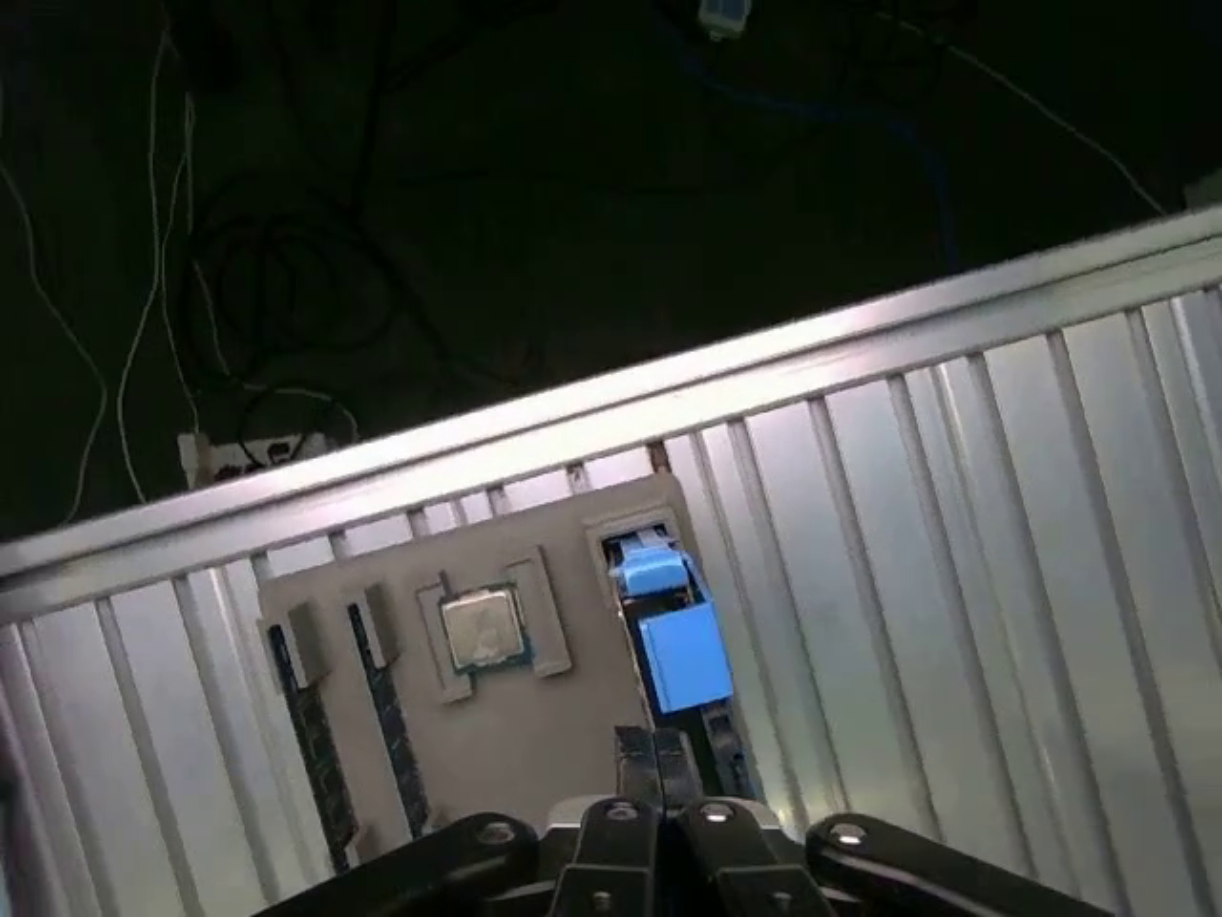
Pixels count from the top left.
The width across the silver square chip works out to 0.033 meters.
